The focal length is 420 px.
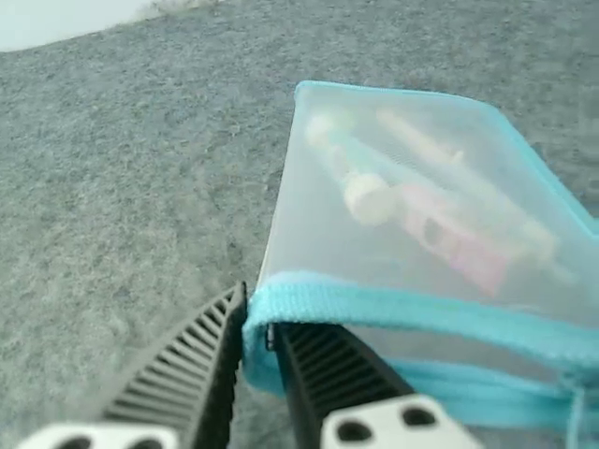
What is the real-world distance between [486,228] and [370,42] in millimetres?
198

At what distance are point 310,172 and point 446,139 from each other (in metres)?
0.083

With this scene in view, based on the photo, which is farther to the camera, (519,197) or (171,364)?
(519,197)

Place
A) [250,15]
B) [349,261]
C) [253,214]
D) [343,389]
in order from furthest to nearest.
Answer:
[250,15], [253,214], [349,261], [343,389]

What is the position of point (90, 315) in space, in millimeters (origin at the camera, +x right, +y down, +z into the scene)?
(-102, 45, 209)

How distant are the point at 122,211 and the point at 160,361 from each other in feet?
0.575

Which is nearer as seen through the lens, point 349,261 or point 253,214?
point 349,261

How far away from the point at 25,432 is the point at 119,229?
0.350 ft

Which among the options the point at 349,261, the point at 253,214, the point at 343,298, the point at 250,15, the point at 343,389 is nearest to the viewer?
the point at 343,389

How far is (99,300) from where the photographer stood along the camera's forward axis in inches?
8.40

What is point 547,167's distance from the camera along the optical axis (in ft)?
0.810

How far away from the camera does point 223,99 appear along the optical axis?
1.006 ft

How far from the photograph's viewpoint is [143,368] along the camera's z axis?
0.297ft

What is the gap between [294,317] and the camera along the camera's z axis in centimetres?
10.8

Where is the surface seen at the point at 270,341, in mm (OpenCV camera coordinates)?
(-8, 33, 118)

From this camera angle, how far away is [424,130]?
0.250 m

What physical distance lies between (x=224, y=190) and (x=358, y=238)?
9.1 centimetres

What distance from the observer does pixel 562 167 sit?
25.0 centimetres

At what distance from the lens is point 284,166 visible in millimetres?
242

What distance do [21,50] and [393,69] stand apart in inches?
12.38

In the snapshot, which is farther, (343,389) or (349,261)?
(349,261)

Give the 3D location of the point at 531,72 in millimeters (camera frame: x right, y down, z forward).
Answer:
(167, -109, 303)

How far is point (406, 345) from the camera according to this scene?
17.8cm
